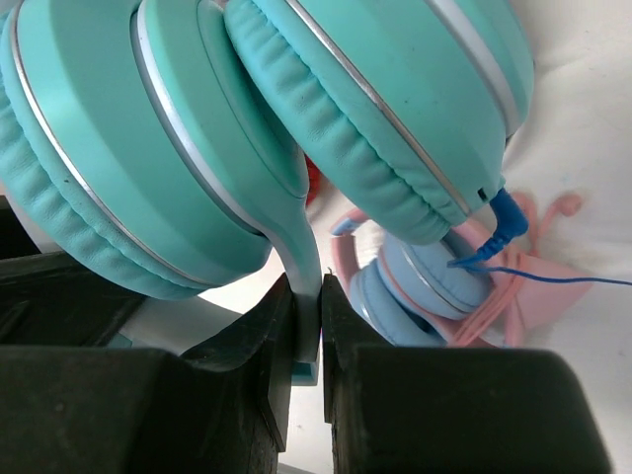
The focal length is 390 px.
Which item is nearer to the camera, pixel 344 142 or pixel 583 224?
pixel 344 142

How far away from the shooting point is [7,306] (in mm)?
103

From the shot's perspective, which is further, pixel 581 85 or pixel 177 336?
pixel 581 85

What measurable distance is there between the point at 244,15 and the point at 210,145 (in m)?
0.031

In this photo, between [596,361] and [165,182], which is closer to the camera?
[165,182]

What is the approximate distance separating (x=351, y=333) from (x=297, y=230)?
1.38 inches

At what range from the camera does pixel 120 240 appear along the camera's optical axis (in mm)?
84

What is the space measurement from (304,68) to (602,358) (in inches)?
10.90

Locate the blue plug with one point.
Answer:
(504,217)

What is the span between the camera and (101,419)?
30 mm

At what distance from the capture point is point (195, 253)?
3.56 inches

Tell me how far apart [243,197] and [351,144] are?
2.7 cm

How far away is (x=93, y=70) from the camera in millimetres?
77

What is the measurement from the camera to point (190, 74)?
82 millimetres

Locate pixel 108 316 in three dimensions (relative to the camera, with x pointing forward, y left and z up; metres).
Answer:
(0.115, 0.065, -0.025)

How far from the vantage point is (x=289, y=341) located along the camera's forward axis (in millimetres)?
115

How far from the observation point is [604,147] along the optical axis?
254 mm

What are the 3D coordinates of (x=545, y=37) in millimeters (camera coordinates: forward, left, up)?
(278, -161, 143)
